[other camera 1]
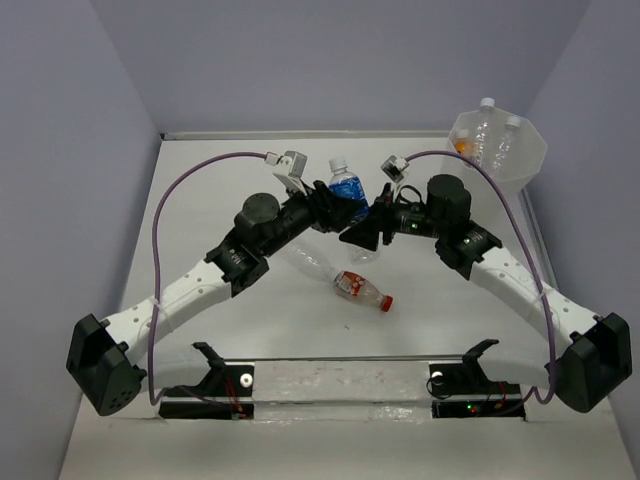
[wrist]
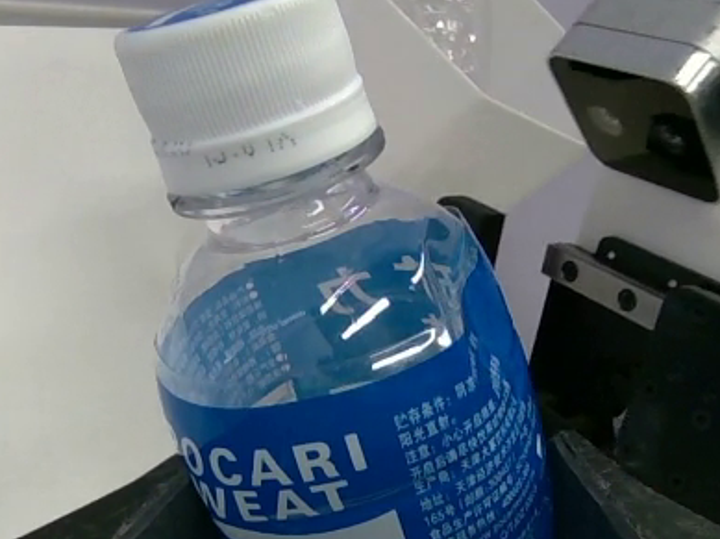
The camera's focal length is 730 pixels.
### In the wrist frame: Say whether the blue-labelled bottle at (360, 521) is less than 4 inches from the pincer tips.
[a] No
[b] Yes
[b] Yes

